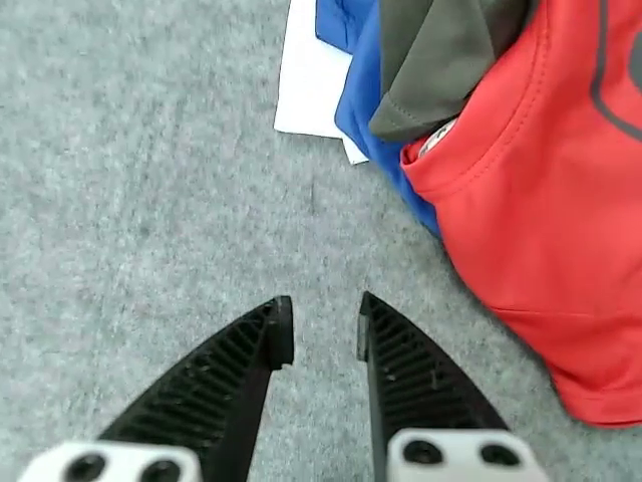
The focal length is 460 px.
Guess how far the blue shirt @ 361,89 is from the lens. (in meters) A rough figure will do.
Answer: 0.21m
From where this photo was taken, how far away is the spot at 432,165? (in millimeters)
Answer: 205mm
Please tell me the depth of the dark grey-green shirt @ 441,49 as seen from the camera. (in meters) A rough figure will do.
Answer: 0.18m
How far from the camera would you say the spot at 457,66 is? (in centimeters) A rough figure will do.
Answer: 18cm
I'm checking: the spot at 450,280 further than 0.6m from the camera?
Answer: no
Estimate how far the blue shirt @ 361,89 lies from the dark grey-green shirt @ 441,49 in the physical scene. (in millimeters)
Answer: 42mm
